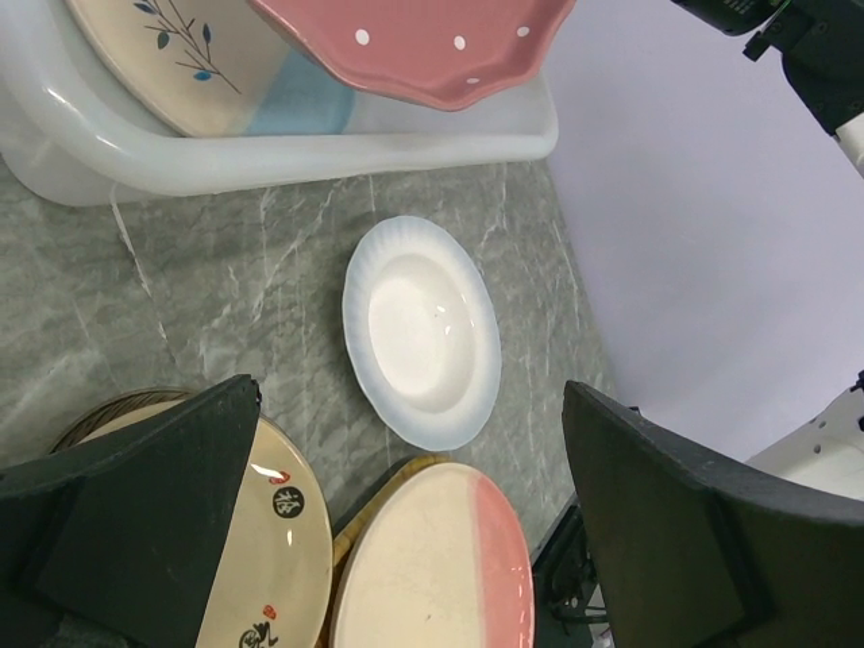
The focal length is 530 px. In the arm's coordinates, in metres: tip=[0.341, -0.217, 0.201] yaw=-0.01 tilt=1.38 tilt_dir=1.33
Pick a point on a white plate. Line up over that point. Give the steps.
White plate: at (274, 574)
Going straight down, the gripper lands at: (135, 450)
Offset right in the image ≈ 0.074 m
Offset up in the image ≈ -0.056 m
Image right, in the arm's axes = (cos(yaw), sin(yaw)) = (cos(-0.01), sin(-0.01)) = (1.000, -0.010)
Image up, in the arm's axes = (-sin(yaw), cos(yaw)) = (0.010, 1.000)
Move = offset right × image right + offset up × image up = 0.074 × (1.000, -0.010) + (-0.056) × (0.010, 1.000) = (0.073, -0.057) m
New position = tip + move = (0.341, -0.217) + (0.073, -0.057) = (0.414, -0.274) m
Distance to move = √(0.073² + (-0.057)²) = 0.093 m
Lined up before moving (within 0.02 m)? 0.093 ≥ 0.02, so no
